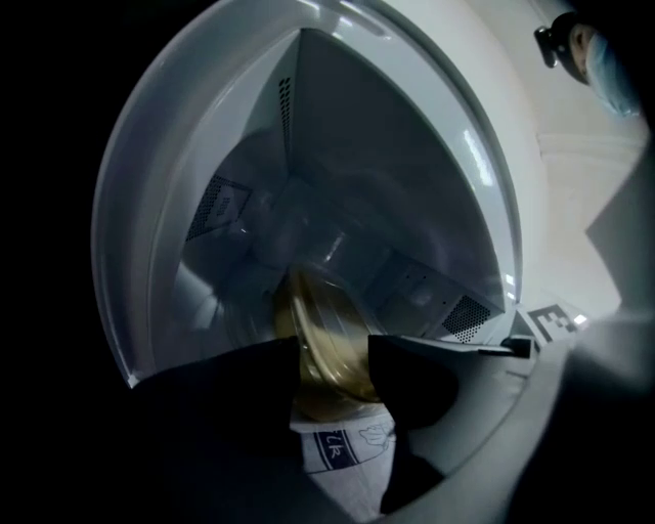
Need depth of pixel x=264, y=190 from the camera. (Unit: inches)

8.6 in

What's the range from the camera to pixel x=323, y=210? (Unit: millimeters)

303 mm

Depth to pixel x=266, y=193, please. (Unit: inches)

8.9 in

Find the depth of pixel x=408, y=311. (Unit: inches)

9.9 in

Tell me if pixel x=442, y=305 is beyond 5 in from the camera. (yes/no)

yes

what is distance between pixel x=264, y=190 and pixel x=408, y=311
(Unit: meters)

0.316 m

